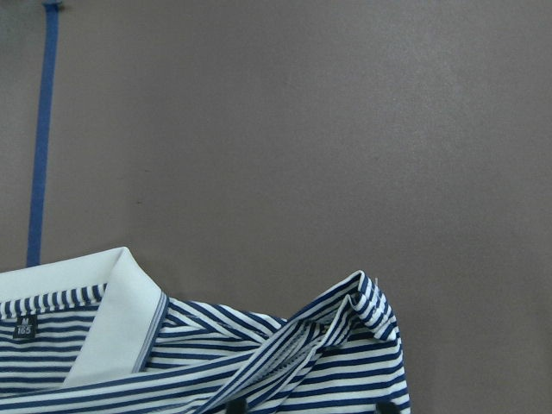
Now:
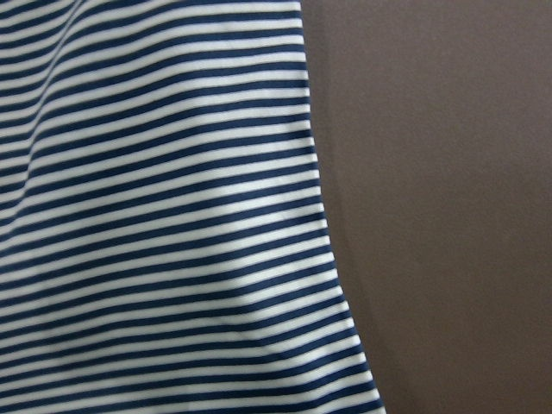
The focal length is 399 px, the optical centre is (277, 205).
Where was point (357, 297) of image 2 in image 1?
out of view
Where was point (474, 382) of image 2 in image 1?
out of view
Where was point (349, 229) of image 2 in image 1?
out of view
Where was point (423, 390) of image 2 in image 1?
out of view
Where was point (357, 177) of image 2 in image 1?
out of view
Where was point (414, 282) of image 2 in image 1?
out of view
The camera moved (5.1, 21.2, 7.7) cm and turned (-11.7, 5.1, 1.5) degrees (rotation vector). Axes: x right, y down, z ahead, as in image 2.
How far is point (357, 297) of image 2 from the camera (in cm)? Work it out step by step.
Same point in image 1: out of view, so can't triangulate
Depth by eye ~ 15.2 cm
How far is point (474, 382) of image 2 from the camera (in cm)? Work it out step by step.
Same point in image 1: out of view, so can't triangulate
Depth by eye ~ 14.9 cm
